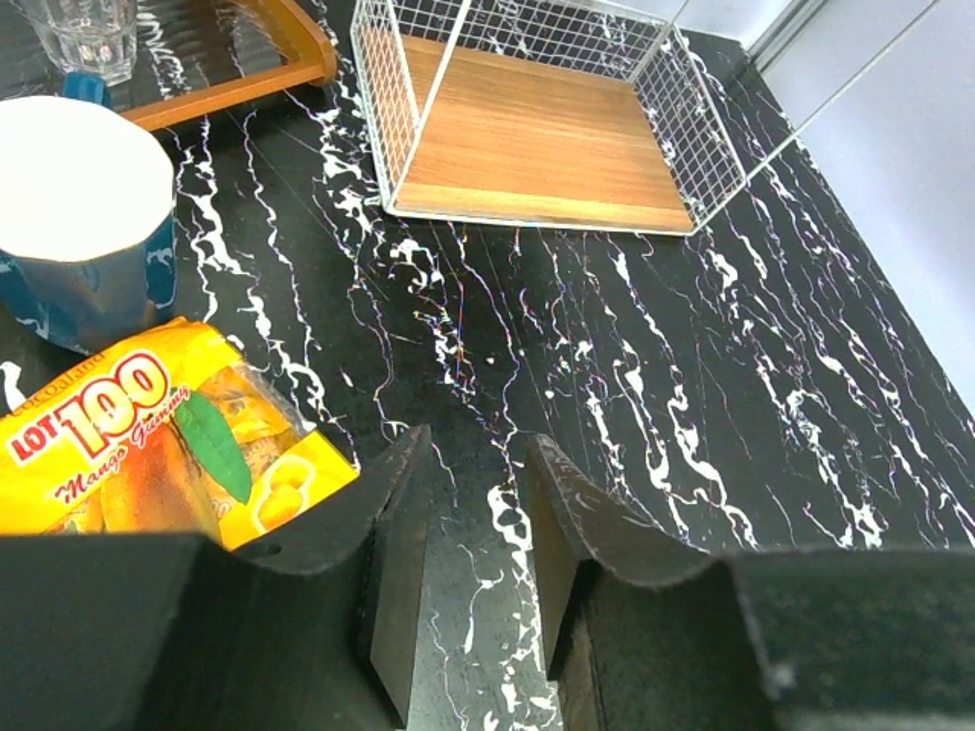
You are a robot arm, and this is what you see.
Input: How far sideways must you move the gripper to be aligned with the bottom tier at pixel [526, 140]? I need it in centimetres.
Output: 3.1 cm right
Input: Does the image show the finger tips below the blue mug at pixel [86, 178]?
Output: yes
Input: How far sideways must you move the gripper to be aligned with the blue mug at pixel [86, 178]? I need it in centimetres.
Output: 16.5 cm left
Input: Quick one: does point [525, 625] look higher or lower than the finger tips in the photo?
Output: lower
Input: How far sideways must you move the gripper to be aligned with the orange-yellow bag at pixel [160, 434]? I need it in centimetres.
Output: 14.4 cm left
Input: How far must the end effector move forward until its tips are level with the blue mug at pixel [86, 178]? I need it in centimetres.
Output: 13.4 cm
